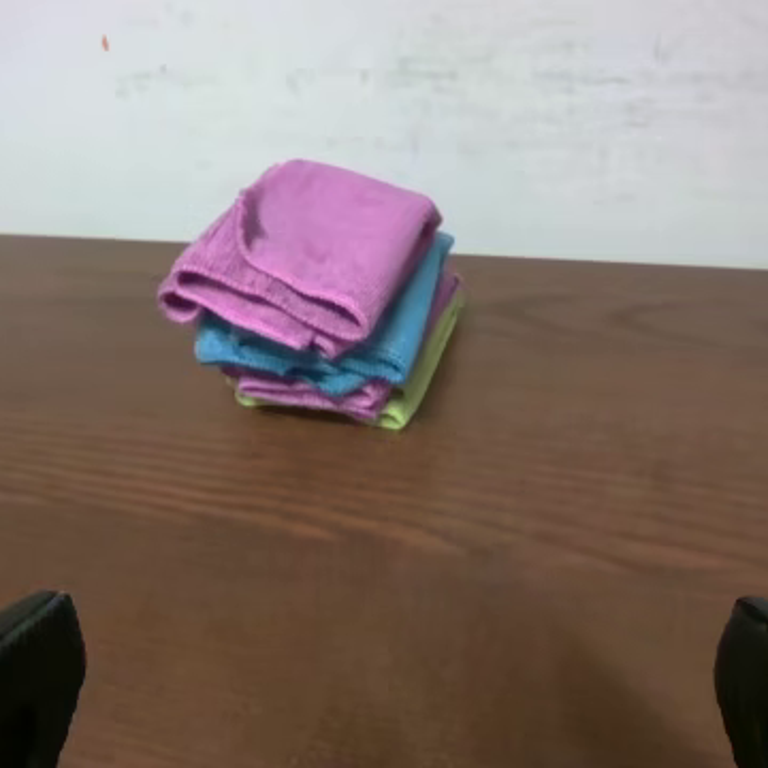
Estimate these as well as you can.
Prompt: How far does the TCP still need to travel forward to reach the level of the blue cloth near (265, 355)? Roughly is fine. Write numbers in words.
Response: Twenty-eight centimetres.

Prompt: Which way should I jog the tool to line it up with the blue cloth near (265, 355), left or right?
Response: Left.

